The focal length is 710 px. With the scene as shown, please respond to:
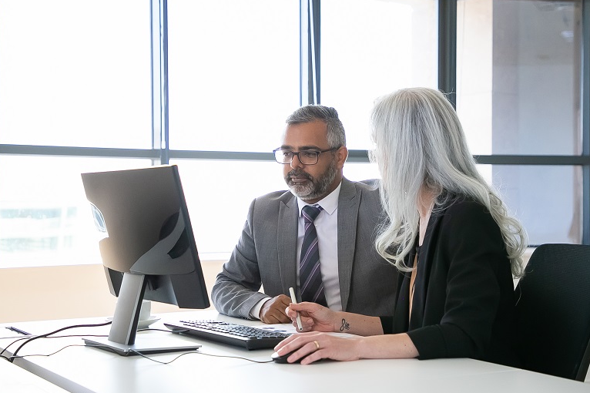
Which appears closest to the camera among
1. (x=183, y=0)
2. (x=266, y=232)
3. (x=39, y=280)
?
(x=266, y=232)

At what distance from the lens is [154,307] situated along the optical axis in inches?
153

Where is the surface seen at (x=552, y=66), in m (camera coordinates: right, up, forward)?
(1.68, 0.85, 4.63)

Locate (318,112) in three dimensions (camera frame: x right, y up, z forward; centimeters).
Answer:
(9, 31, 261)

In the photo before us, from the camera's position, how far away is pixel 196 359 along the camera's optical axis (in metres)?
1.67

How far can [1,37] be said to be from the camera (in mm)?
3757

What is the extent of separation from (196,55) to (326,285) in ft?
6.92

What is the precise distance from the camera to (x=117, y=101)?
4015 mm

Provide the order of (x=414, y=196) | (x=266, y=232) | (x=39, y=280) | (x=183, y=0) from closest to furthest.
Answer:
(x=414, y=196) → (x=266, y=232) → (x=39, y=280) → (x=183, y=0)

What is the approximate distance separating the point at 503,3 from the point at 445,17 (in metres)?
0.40

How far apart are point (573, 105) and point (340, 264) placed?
2.85 metres

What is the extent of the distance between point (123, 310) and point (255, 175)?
8.23ft

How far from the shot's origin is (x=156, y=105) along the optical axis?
13.4ft

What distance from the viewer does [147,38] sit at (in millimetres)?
4075

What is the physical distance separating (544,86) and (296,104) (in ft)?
5.41

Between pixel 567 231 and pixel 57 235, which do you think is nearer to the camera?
pixel 57 235

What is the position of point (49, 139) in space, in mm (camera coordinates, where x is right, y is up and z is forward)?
(-1318, 304, 3848)

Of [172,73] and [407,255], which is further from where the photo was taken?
[172,73]

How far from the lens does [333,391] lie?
1.33m

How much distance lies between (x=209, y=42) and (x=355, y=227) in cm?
210

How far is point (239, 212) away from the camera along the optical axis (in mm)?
4267

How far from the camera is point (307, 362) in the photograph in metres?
1.57
